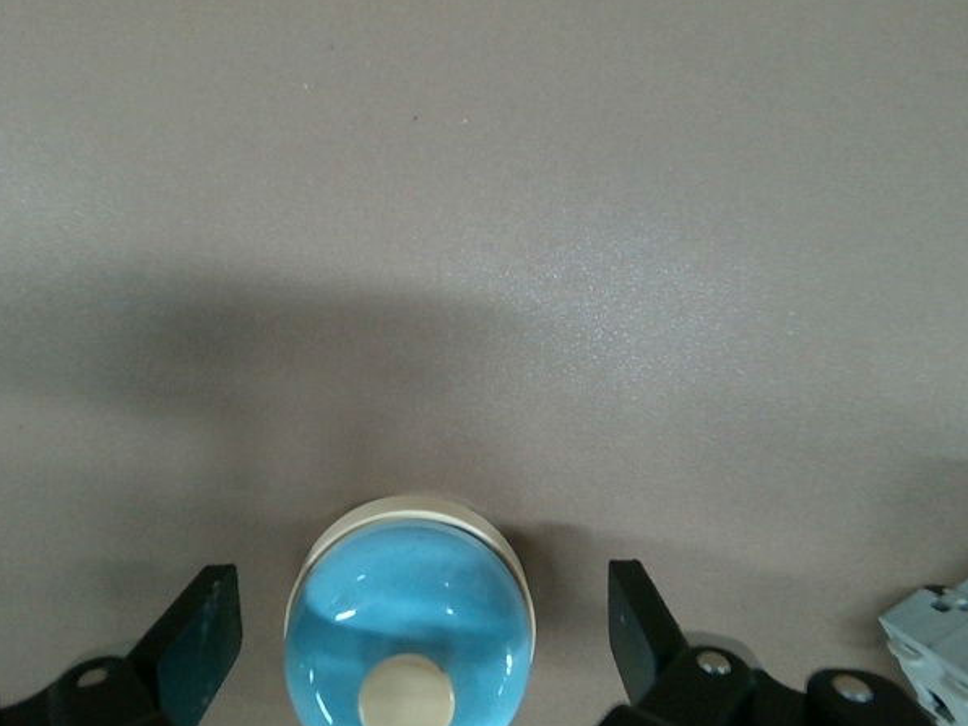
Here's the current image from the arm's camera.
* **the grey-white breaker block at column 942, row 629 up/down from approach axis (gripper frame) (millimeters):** down: 11
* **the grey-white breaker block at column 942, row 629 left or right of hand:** right
